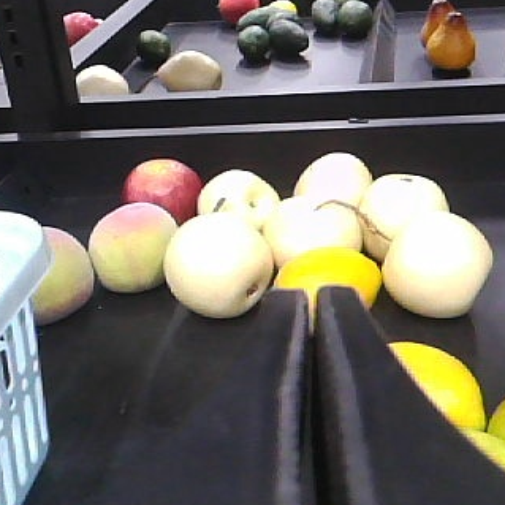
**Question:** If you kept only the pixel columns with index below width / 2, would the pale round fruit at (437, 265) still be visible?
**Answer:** no

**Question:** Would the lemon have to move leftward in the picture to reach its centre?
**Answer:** yes

